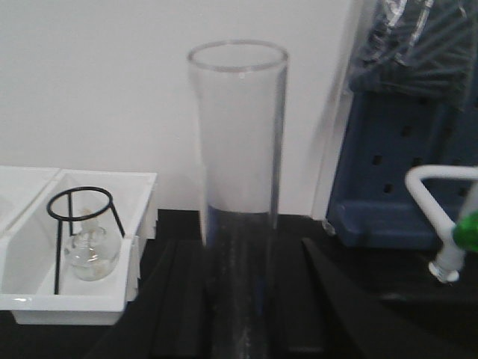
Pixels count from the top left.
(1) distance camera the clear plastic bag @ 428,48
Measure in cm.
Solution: Approx. 48.8 centimetres
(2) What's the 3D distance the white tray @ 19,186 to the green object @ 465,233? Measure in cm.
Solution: Approx. 62.7 centimetres
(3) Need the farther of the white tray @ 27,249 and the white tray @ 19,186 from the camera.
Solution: The white tray @ 19,186
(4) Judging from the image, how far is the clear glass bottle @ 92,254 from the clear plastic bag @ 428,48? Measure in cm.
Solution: Approx. 53.0 centimetres
